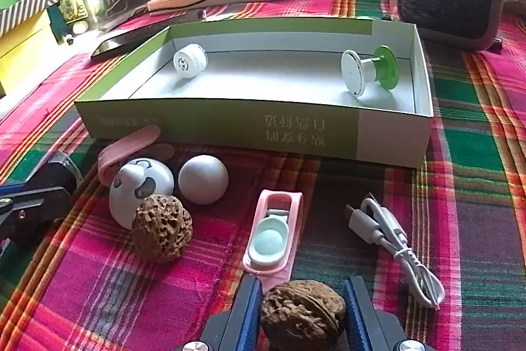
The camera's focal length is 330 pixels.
Question: Starting at the white ball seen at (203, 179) and applying the offset to the walnut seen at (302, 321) twice, on which side of the walnut do you land, right or left?
Answer: right

Question: Which way in the image should the walnut be dragged so it ends up nearer the white ball, left or right?
Answer: left

Question: Of the statements the white ball is nearer or the walnut is nearer, regarding closeness to the lens, which one is an error?
Answer: the white ball is nearer

Question: If the camera's view of one object were obstructed by the other after lining them up, which would be getting obstructed, the white ball or the walnut?
Answer: the white ball

